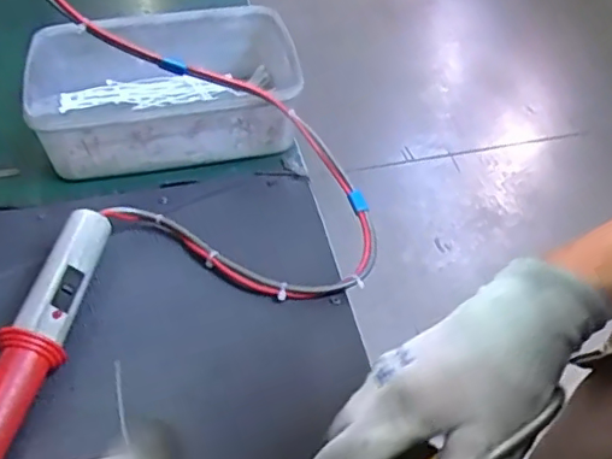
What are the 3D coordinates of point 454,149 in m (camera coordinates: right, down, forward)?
(0.405, -0.216, 1.826)

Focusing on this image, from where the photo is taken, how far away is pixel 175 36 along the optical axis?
0.64 meters

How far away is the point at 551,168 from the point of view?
177.2 centimetres

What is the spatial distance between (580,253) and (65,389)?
0.31 meters

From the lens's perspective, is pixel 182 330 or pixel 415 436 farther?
pixel 182 330

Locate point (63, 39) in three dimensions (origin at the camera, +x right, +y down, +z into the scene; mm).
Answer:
(-229, -179, 635)

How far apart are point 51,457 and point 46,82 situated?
0.39m

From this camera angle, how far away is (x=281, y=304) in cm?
46.8

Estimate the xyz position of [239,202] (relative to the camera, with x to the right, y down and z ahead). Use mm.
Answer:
(-55, -22, 549)

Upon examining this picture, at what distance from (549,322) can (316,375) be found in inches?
6.91

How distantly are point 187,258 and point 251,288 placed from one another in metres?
0.06

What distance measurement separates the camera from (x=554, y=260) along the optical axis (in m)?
0.32

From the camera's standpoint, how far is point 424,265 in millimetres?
1464

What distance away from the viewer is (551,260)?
1.040 feet

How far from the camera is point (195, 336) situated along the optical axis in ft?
1.49

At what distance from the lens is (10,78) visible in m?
0.73

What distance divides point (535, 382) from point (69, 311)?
287 mm

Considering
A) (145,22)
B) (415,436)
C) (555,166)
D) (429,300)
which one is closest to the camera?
(415,436)

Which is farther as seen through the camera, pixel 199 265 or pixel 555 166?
pixel 555 166

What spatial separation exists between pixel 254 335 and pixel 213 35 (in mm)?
330

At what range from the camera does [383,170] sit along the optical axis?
1689mm

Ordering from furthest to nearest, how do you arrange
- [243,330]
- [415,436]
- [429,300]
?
[429,300]
[243,330]
[415,436]

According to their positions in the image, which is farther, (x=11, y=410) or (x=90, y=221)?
(x=90, y=221)
